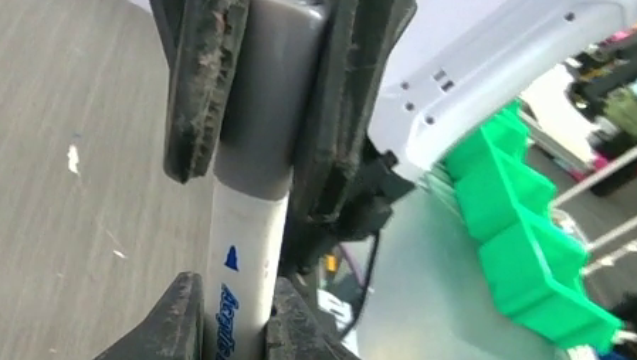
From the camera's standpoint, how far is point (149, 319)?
0.332 feet

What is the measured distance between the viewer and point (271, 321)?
4.14 inches

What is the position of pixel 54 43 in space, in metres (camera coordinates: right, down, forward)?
(-0.243, -0.126, 0.542)

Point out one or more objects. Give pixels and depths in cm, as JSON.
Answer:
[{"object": "white-barrelled pen", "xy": [240, 321], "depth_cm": 10.7}, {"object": "grey pen cap", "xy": [264, 92], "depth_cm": 8.5}]

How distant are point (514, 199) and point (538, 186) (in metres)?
0.138

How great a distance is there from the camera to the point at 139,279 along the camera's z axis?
0.435 meters

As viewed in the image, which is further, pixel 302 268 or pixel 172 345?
pixel 302 268

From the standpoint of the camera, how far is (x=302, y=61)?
0.084 metres

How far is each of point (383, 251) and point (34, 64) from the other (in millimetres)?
409

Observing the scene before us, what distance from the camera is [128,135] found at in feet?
1.736

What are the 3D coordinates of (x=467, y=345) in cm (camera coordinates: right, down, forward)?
(16.0, 18.1, 68.7)

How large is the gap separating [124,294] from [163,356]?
1.166 ft

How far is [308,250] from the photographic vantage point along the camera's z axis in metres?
0.523

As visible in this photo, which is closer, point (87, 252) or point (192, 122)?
point (192, 122)

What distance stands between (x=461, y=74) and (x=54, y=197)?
306mm

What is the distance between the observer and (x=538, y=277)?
0.744 metres

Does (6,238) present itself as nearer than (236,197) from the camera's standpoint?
No

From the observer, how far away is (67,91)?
20.18 inches
